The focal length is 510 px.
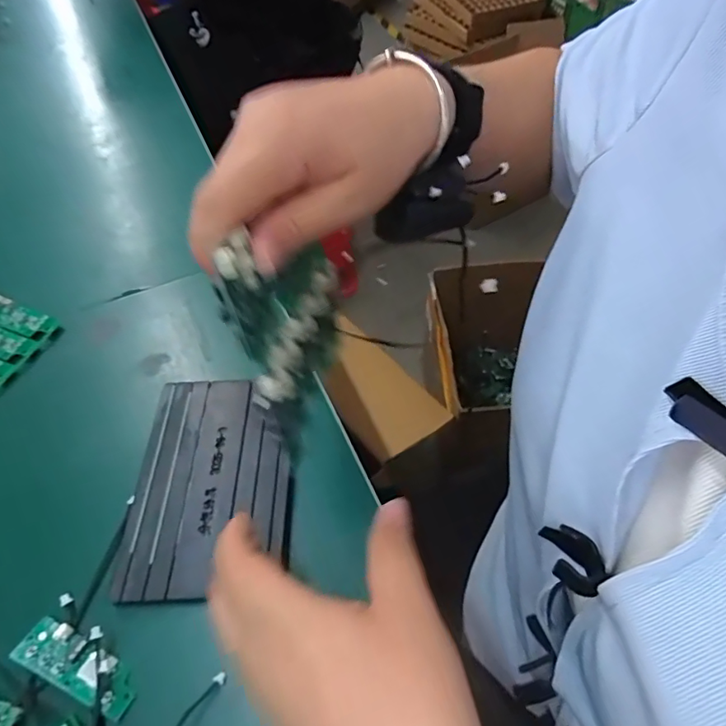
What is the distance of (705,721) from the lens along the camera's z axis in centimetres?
16.4

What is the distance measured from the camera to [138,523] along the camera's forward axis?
337 mm

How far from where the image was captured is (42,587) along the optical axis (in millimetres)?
398

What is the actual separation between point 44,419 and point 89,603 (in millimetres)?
156

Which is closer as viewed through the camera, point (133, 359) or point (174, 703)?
point (174, 703)

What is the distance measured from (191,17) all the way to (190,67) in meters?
0.116

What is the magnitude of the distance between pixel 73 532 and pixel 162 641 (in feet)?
0.513

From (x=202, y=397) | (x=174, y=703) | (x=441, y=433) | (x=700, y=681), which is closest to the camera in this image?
(x=700, y=681)

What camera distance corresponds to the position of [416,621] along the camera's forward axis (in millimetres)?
202

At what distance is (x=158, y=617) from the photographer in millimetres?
309

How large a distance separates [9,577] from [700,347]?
18.27 inches

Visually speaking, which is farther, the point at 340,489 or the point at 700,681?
the point at 340,489

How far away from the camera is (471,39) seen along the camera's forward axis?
5.100ft

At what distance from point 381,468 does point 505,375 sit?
0.496 metres

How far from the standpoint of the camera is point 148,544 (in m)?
0.328

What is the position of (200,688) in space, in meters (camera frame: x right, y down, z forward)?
(-0.086, 0.176, 0.290)

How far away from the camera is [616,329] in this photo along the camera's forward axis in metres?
0.222

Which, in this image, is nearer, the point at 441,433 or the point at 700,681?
the point at 700,681

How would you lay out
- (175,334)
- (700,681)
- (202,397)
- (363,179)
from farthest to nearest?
(175,334) → (202,397) → (363,179) → (700,681)

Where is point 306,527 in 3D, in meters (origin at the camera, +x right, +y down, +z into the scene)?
(-0.038, 0.113, 0.361)

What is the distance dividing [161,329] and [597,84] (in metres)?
0.368

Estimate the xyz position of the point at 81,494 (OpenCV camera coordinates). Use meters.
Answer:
(-0.216, 0.101, 0.417)

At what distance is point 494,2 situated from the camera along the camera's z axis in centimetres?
155.8
